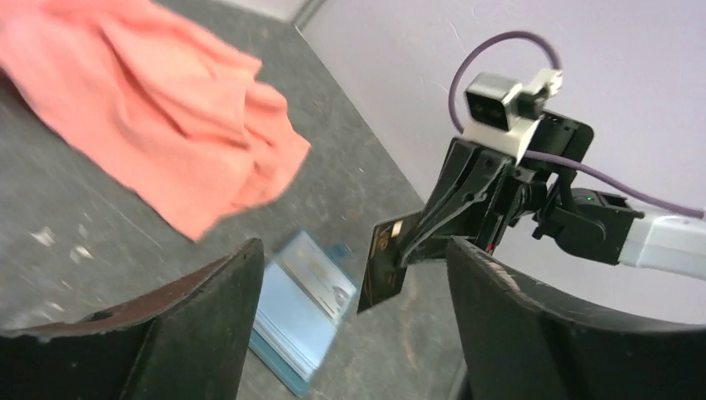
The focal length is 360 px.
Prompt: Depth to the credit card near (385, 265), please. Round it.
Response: 11 in.

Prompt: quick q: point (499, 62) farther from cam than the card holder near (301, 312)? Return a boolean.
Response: True

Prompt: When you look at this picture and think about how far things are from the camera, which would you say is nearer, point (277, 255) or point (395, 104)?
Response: Point (277, 255).

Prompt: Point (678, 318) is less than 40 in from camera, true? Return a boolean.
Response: True

